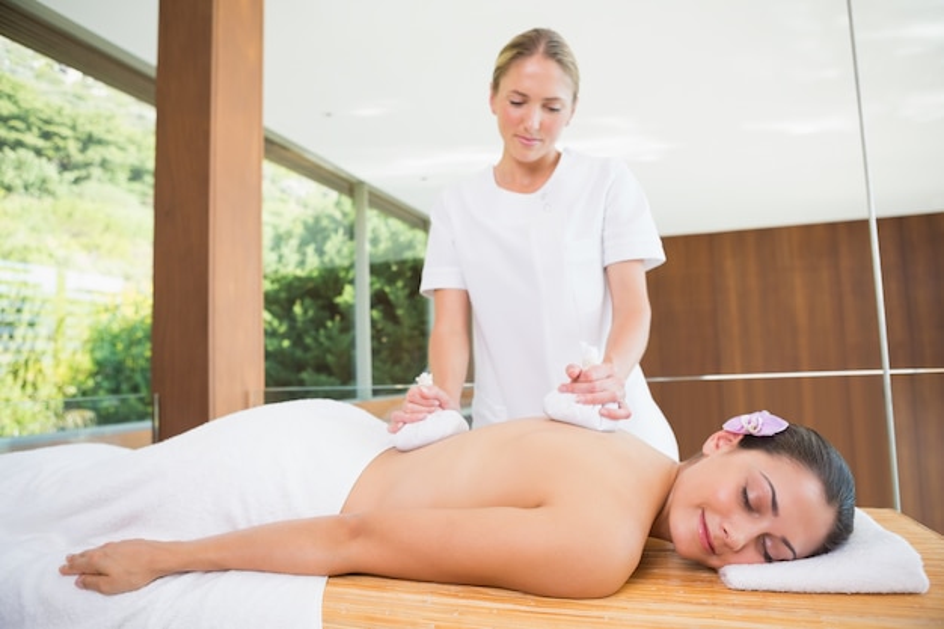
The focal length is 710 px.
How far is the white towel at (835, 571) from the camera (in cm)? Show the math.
Edges: (718, 571), (926, 572)
Actual span ≈ 30.1 cm
Span in the image = √((926 − 718)² + (572 − 571)²) = 208 px
Distance = focal length × actual span / span in the image = 710 × 30.1 / 208 = 102.7 cm
